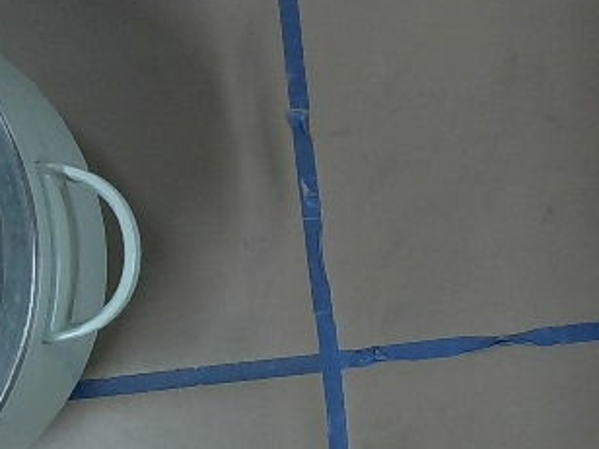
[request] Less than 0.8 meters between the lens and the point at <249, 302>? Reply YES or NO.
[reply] YES
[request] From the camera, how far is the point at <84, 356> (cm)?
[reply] 42.0 centimeters
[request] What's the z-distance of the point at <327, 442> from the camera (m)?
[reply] 0.471 meters
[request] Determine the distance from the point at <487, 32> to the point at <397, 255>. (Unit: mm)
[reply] 125 millimeters
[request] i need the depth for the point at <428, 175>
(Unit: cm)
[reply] 47.7 centimeters
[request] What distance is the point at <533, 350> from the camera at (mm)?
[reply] 473 millimeters
